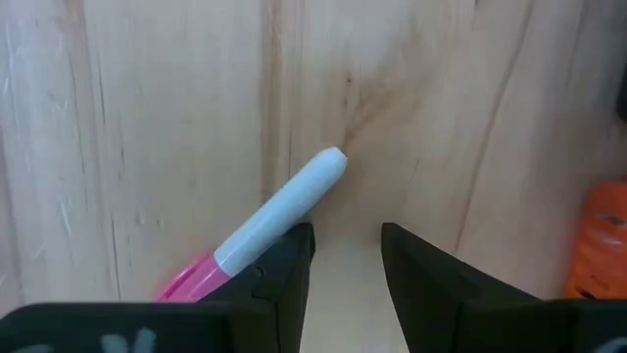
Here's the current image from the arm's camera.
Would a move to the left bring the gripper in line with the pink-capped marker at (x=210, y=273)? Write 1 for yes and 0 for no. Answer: 1
